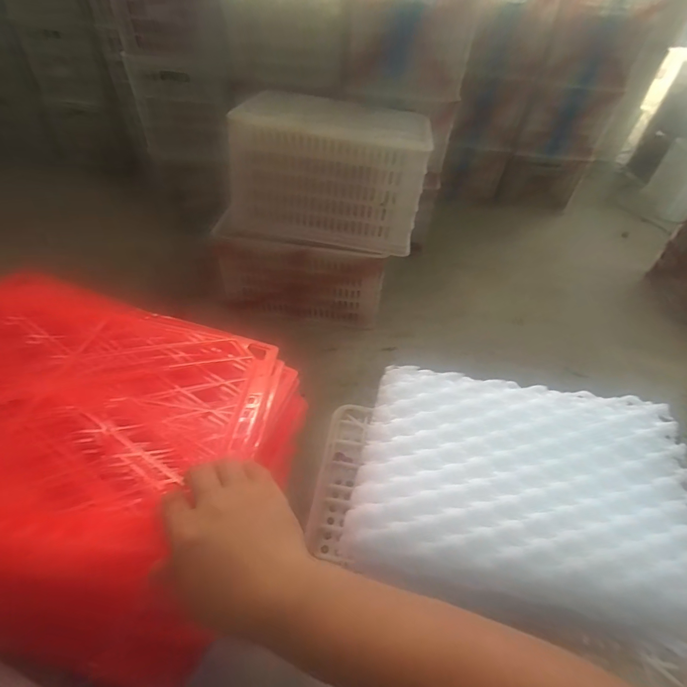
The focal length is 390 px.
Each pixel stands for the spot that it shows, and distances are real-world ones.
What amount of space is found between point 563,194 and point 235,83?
184.7 centimetres

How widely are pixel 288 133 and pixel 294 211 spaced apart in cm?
20.7

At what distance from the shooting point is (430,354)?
1.313 meters

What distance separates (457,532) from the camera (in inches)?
16.00

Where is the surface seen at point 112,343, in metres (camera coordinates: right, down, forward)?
(-0.270, 0.000, 0.457)

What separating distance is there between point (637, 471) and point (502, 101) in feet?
6.701

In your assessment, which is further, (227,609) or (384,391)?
(384,391)

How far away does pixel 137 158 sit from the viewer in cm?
230.9

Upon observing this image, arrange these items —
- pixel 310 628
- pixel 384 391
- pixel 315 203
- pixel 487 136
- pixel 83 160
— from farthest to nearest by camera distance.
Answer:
pixel 83 160, pixel 487 136, pixel 315 203, pixel 384 391, pixel 310 628

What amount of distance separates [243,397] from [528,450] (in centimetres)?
34.4

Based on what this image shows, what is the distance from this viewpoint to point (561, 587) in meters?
0.383

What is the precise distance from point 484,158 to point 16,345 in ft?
7.447

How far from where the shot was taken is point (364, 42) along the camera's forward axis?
1.315 m

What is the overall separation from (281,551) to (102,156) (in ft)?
8.877

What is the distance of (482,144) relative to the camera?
2.075 meters

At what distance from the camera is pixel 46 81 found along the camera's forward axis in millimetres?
1968

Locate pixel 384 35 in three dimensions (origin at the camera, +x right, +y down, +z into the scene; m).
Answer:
(0.135, -1.013, 1.288)

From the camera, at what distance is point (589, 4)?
5.384 feet

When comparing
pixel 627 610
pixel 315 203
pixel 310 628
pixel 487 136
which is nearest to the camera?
pixel 310 628

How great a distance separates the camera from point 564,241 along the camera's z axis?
82.85 inches

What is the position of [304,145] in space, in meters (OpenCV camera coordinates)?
(-0.100, -0.509, 1.004)

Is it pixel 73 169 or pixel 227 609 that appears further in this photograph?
pixel 73 169

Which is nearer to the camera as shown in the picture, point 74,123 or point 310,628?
point 310,628
